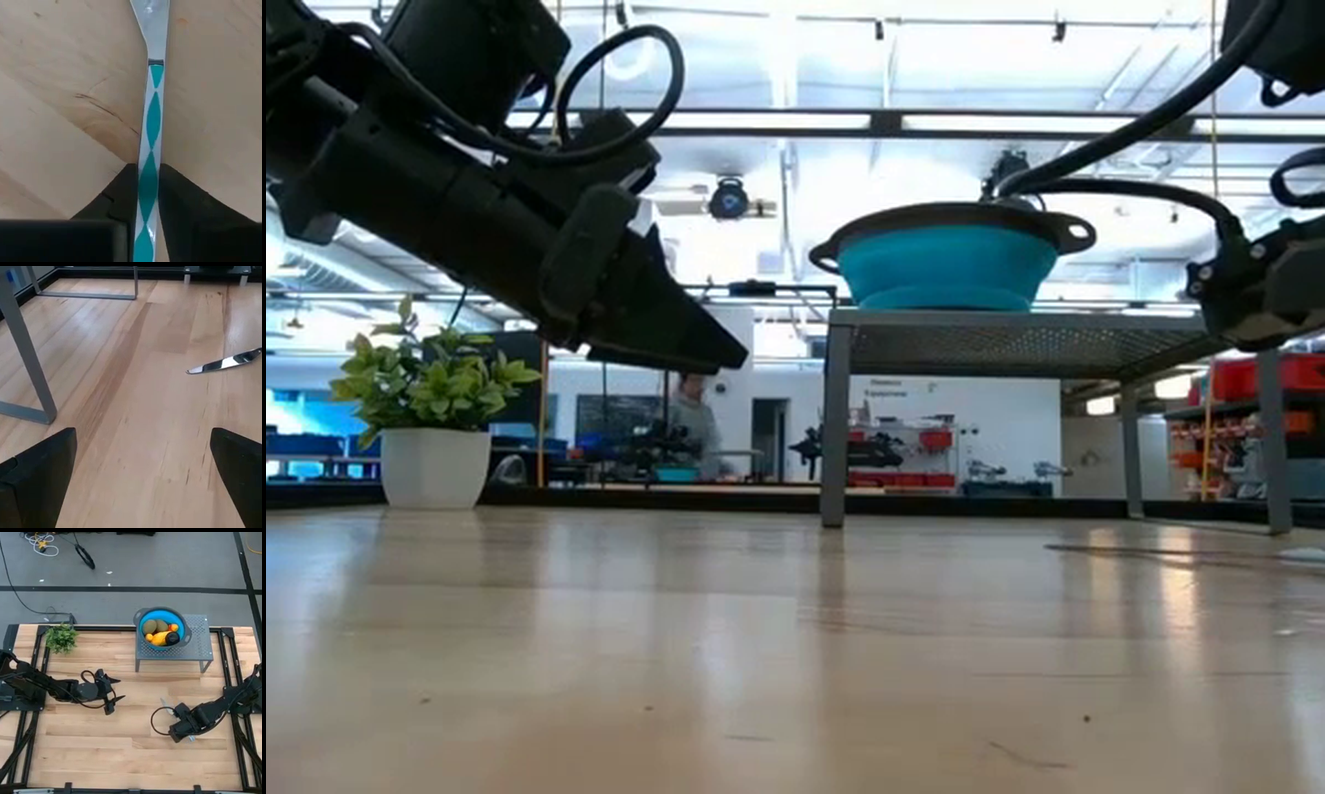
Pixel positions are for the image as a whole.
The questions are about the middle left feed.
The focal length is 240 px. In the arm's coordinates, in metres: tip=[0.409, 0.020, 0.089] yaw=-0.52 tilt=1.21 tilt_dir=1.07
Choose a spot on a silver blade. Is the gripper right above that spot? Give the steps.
Silver blade: pixel (225, 362)
Spot straight below the gripper: (145, 521)
Gap right in the image ≈ 0.110 m
Gap up in the image ≈ 0.177 m
Image right, in the arm's axes = (cos(yaw), sin(yaw)) = (cos(-0.52), sin(-0.52)) = (0.868, -0.497)
Image up, in the arm's axes = (-sin(yaw), cos(yaw)) = (0.497, 0.868)
Move = gap right · image right + gap up · image up = 0.110 · (0.868, -0.497) + 0.177 · (0.497, 0.868) = (0.183, 0.099) m
New position = tip + move = (0.409, 0.020) + (0.183, 0.099) = (0.592, 0.119) m
Length of the move = √(0.183² + 0.099²) = 0.208 m
Lined up (within 0.02 m)? 0.208 ≥ 0.02, so no
